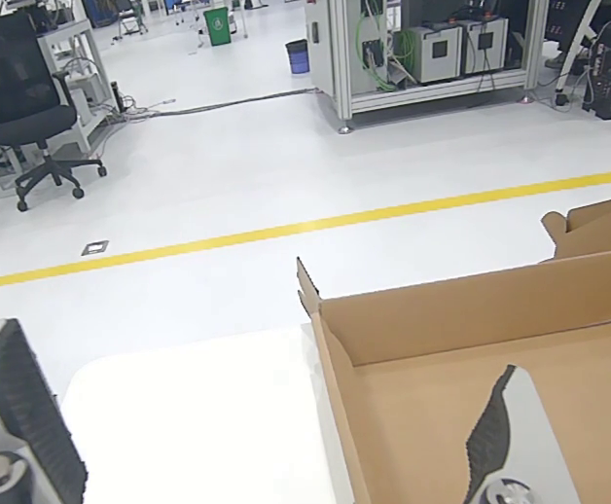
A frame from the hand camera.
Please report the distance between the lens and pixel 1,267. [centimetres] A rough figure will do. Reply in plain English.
The camera depth at pixel 1,267 is 229 centimetres.

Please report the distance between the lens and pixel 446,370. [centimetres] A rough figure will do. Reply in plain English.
The camera depth at pixel 446,370 is 41 centimetres.

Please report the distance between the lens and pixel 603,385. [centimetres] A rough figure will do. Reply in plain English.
The camera depth at pixel 603,385 is 37 centimetres.

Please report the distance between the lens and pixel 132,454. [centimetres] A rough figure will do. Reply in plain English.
The camera depth at pixel 132,454 is 36 centimetres.

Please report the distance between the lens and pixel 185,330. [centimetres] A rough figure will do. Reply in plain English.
The camera depth at pixel 185,330 is 168 centimetres.

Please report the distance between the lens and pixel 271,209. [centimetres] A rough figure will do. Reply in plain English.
The camera depth at pixel 271,209 is 242 centimetres.

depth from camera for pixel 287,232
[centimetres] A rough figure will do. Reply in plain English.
Looking through the camera, pixel 287,232 is about 218 centimetres away.

